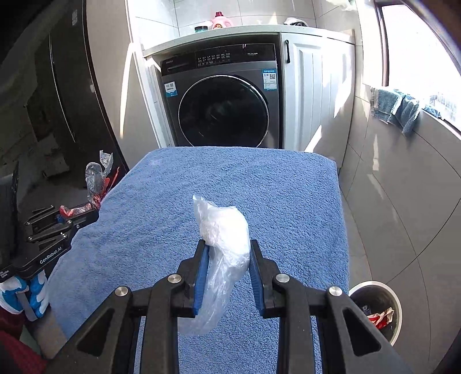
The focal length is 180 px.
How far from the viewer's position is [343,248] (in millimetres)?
236

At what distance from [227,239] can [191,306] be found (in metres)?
0.052

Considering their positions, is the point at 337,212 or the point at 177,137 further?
the point at 177,137

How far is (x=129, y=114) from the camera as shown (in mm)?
814

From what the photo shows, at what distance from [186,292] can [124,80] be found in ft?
3.465

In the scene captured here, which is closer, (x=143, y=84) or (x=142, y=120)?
(x=143, y=84)

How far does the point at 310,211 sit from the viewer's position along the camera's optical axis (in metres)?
0.302

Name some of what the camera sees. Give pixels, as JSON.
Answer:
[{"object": "bin", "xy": [377, 309]}]

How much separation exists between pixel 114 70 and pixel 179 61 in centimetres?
37.2

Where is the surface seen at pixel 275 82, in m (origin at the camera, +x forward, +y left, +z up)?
(0.689, -0.228, 0.563)

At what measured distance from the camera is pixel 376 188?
587mm

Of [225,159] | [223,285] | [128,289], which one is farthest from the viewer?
[225,159]

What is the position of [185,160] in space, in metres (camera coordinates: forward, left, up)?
(0.500, 0.122, 0.118)

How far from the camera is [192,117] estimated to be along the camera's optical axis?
2.807 feet

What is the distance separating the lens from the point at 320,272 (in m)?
0.215

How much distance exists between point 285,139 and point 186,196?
2.493 feet

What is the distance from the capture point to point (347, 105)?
0.693 meters

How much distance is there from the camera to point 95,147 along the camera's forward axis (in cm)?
105.7
